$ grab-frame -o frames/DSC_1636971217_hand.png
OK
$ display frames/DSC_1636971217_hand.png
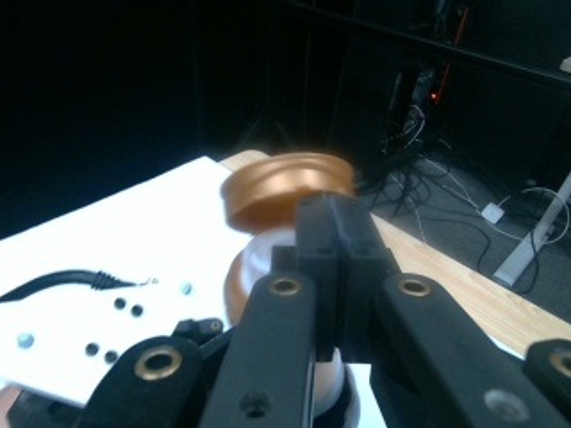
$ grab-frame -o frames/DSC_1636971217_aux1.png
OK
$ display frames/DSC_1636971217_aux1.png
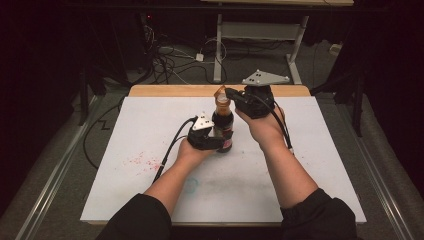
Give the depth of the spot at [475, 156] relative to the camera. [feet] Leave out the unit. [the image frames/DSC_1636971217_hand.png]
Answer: 5.7
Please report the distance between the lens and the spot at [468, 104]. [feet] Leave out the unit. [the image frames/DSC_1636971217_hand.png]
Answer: 5.7
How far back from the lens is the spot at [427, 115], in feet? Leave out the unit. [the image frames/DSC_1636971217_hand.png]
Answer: 6.0
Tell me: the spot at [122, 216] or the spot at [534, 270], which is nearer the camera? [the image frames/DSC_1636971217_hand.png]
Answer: spot at [122, 216]
